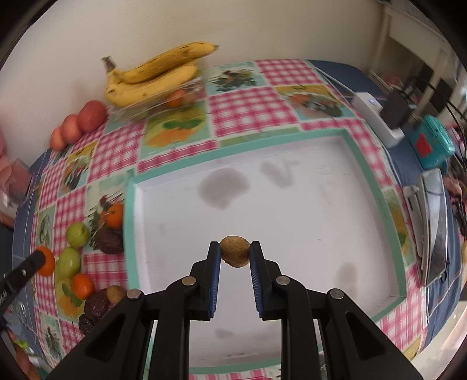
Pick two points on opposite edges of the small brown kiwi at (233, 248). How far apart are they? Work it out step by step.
Physical size ~ 2.4 cm
Endpoints: (232, 267), (235, 235)
Size in pixels = sqrt((235 - 232)**2 + (267 - 235)**2) = 32 px
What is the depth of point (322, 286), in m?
0.152
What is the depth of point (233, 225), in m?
0.187
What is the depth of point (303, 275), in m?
0.159
